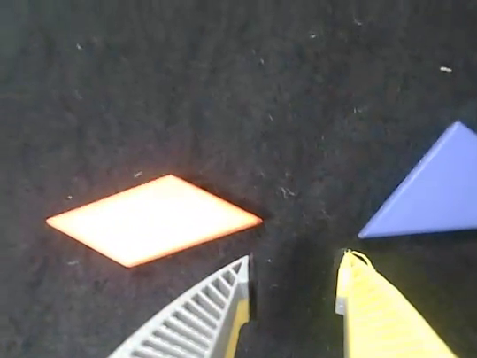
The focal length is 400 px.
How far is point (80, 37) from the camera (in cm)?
15.9
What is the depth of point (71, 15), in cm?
16.0
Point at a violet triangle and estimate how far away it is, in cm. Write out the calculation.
Pixel: (469, 190)
Opposite edges: (454, 122), (463, 229)
Size in the image = sqrt((463 - 454)^2 + (229 - 122)^2) = 107 px
True size ≈ 3.4 cm
Depth = focal length * true size / size in the image = 400 * 3.4 / 107 = 12.7 cm
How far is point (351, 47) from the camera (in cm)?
14.2
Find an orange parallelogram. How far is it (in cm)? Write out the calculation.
Pixel: (156, 219)
Opposite edges: (142, 185), (165, 255)
Size in the image = sqrt((165 - 142)^2 + (255 - 185)^2) = 74 px
True size ≈ 2.8 cm
Depth = focal length * true size / size in the image = 400 * 2.8 / 74 = 15.1 cm
